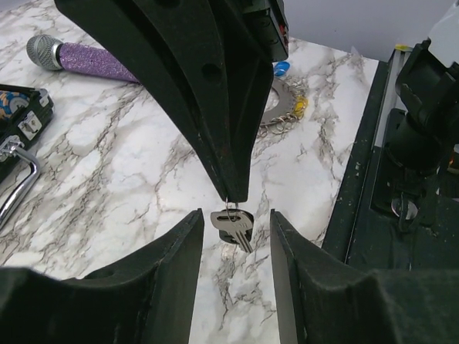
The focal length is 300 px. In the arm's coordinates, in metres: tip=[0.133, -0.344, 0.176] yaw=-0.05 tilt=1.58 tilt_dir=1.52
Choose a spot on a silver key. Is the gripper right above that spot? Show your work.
Silver key: pixel (234, 221)
Going straight down, the gripper lands at: (231, 317)
Offset right in the image ≈ -0.001 m
Offset up in the image ≈ 0.015 m
Image right, in the arm's axes = (cos(yaw), sin(yaw)) = (cos(-0.05), sin(-0.05)) = (0.999, -0.050)
Image up, in the arm's axes = (-sin(yaw), cos(yaw)) = (0.050, 0.999)
Move = offset right × image right + offset up × image up = -0.001 × (0.999, -0.050) + 0.015 × (0.050, 0.999) = (0.000, 0.015) m
Target = tip + move = (0.133, -0.344) + (0.000, 0.015) = (0.133, -0.329) m
Distance to move = √(0.000² + 0.015²) = 0.015 m
Lined up (within 0.02 m)? 0.015 < 0.02, so yes
